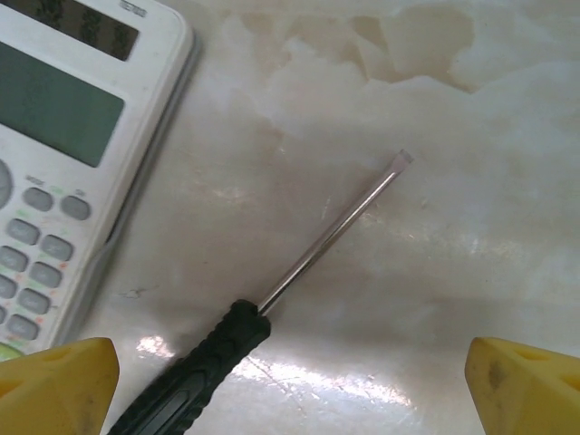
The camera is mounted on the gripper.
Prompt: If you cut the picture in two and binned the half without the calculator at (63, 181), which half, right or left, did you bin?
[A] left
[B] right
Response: [B]

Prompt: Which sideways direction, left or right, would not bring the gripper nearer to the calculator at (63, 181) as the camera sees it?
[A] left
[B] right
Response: [B]

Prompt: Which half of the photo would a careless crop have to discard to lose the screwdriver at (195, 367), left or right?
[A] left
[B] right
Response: [A]

